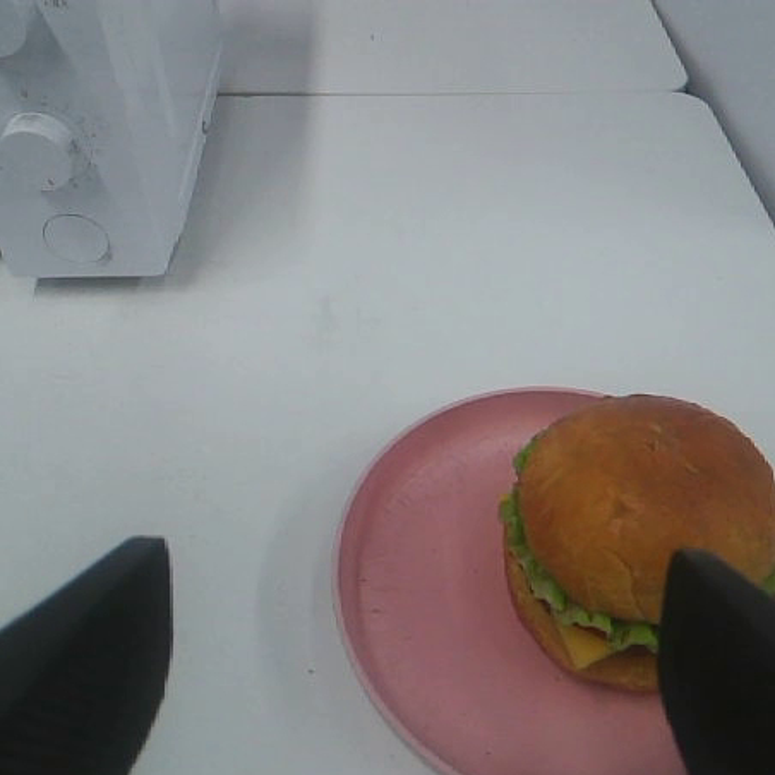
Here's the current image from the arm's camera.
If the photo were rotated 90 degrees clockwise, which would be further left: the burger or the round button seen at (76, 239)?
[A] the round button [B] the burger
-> [B] the burger
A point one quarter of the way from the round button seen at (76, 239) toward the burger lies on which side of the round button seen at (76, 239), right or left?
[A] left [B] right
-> [B] right
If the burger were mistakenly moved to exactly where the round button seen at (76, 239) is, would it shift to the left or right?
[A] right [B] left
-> [B] left
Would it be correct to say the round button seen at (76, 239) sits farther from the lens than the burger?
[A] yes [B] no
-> [A] yes
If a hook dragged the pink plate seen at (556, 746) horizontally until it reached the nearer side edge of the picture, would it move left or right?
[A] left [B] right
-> [B] right
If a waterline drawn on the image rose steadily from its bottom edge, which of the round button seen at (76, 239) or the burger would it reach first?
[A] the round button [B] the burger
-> [B] the burger
